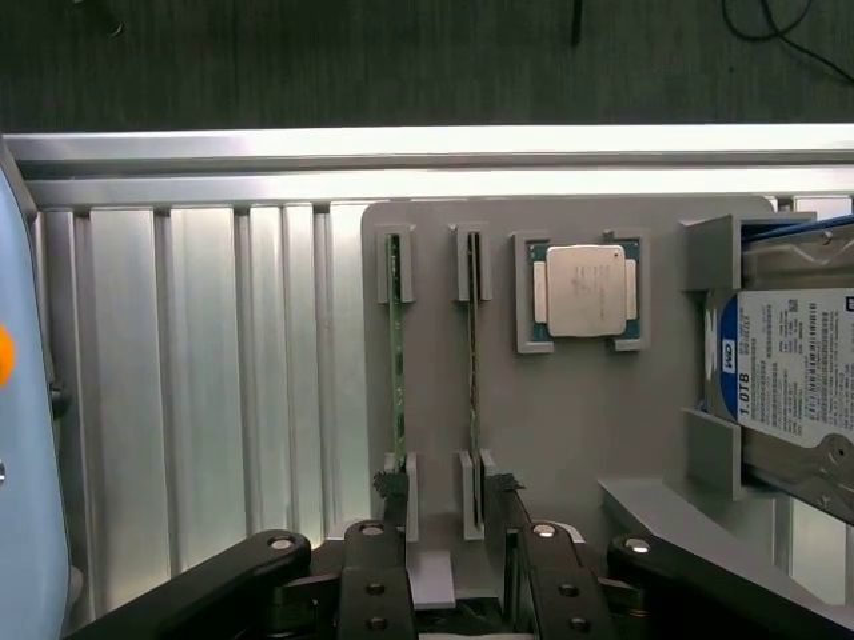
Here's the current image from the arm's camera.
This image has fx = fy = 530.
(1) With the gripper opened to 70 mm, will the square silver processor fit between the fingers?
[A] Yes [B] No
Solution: [A] Yes
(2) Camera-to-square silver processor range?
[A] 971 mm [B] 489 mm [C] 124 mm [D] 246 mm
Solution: [D] 246 mm
